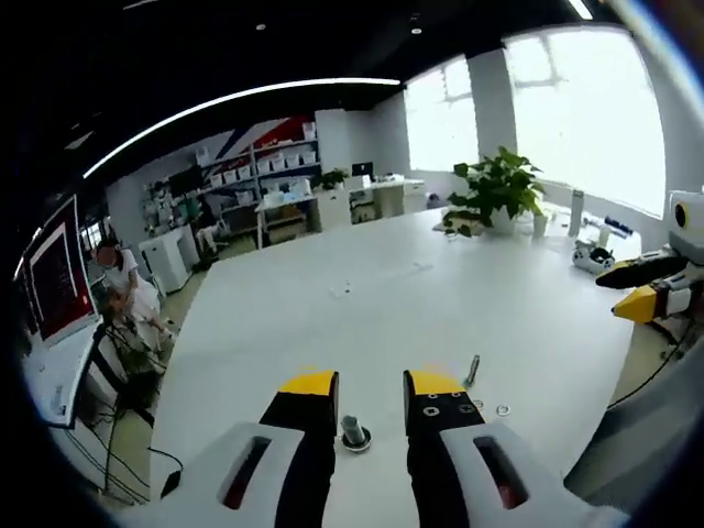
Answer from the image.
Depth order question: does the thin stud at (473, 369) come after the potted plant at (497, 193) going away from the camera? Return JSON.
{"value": false}
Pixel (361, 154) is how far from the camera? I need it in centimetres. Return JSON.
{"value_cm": 552.0}
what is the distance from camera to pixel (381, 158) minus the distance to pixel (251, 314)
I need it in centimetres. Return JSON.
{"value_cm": 486.6}
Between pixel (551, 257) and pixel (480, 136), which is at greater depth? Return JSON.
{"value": "pixel (480, 136)"}
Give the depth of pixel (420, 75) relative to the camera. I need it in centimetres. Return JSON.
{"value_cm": 304.1}
